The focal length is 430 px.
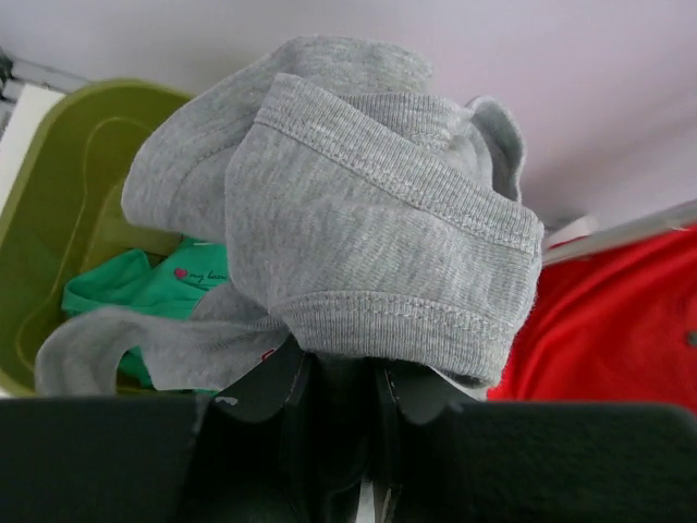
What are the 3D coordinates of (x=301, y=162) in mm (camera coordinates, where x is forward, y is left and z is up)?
(102, 12, 25)

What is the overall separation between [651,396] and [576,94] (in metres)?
0.32

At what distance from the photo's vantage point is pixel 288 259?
10.3 cm

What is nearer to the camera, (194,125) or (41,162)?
(194,125)

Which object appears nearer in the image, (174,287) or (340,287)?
(340,287)

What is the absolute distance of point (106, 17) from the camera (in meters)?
0.44

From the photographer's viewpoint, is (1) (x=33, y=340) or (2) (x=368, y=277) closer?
(2) (x=368, y=277)

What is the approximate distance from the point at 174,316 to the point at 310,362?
0.37 m

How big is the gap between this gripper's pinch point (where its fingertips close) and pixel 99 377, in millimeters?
98

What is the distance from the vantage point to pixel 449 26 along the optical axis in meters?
0.39

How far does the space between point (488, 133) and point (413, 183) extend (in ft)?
0.16

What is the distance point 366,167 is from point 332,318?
0.04 metres

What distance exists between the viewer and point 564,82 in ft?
1.41

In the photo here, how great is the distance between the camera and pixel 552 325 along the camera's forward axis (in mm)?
520

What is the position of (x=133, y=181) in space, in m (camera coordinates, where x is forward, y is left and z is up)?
(0.129, 0.066, 0.026)

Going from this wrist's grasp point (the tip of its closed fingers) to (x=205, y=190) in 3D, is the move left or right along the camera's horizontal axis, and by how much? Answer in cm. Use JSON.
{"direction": "left", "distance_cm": 4.2}

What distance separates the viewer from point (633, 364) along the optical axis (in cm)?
46.5

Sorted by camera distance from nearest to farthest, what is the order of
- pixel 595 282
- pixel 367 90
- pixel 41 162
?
1. pixel 367 90
2. pixel 41 162
3. pixel 595 282

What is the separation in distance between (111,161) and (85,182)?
0.04m

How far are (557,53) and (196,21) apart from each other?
353 mm

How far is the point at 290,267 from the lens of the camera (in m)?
0.10

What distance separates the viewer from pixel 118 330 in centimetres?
15.4

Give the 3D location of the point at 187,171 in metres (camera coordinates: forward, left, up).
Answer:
(0.125, 0.048, 0.028)

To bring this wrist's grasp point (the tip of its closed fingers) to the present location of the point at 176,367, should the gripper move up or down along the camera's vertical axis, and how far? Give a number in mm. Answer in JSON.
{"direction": "down", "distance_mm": 20}

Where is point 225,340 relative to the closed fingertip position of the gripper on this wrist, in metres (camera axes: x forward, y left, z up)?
(0.004, 0.044, -0.009)

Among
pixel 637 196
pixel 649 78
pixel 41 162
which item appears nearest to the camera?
pixel 41 162

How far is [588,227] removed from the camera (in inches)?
27.57
